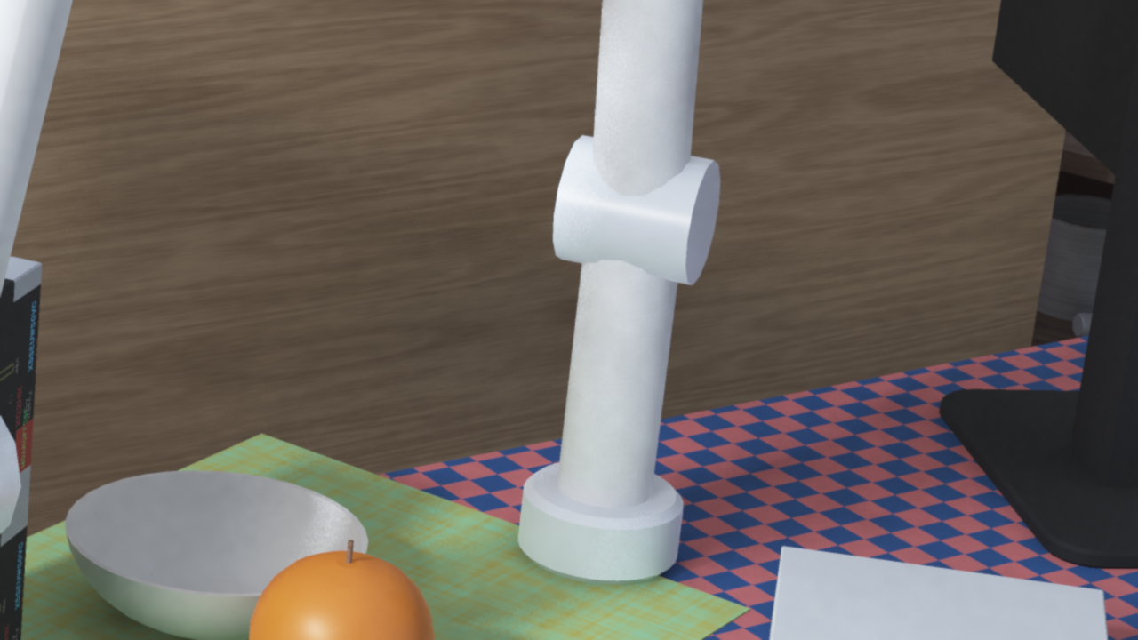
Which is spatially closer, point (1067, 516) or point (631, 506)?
point (631, 506)

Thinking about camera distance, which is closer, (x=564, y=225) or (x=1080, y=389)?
(x=564, y=225)

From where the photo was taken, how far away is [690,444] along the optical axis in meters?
1.893

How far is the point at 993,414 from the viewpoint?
1.954 meters

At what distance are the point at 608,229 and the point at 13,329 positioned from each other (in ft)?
1.004

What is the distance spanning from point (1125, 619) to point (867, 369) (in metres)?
0.782

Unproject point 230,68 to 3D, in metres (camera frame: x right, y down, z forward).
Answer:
(-0.199, -0.148, 2.082)

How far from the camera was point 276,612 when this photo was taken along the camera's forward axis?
1.513 meters

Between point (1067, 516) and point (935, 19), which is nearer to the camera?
point (1067, 516)

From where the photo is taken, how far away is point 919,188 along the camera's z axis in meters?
2.480

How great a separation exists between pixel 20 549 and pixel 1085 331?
133.0cm

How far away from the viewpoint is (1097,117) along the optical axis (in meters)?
1.963

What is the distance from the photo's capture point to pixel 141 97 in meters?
2.050

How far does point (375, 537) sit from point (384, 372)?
1.661 feet

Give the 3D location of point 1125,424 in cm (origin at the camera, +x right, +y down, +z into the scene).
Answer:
(29.3, 5.5, 186.0)

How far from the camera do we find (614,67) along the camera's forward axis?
1.626m

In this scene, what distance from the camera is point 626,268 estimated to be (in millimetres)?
1668
